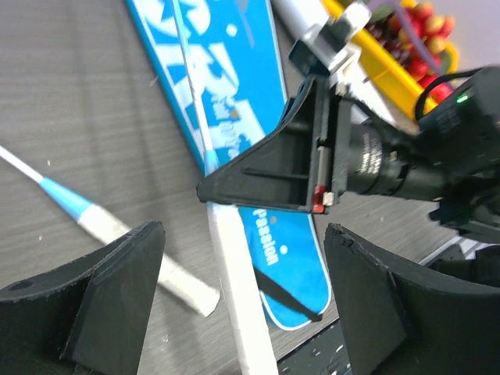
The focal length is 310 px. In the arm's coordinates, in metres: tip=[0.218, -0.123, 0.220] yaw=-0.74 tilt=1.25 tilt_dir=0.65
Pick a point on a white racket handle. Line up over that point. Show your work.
White racket handle: pixel (254, 347)
Spot straight below the gripper: (149, 262)
Gap right in the image ≈ 0.054 m
Gap up in the image ≈ -0.068 m
Image right, in the arm's axes = (cos(yaw), sin(yaw)) = (cos(-0.74), sin(-0.74)) = (0.738, -0.674)
Image up, in the arm's axes = (-sin(yaw), cos(yaw)) = (0.674, 0.738)
Move = gap right × image right + gap up × image up = 0.054 × (0.738, -0.674) + (-0.068) × (0.674, 0.738) = (-0.006, -0.087) m
Goal = tip + move = (0.218, -0.123) + (-0.006, -0.087) = (0.212, -0.210) m
Distance to move = √((-0.006)² + (-0.087)²) = 0.087 m
Lined up to begin with (within 0.02 m)? 0.087 ≥ 0.02, so no
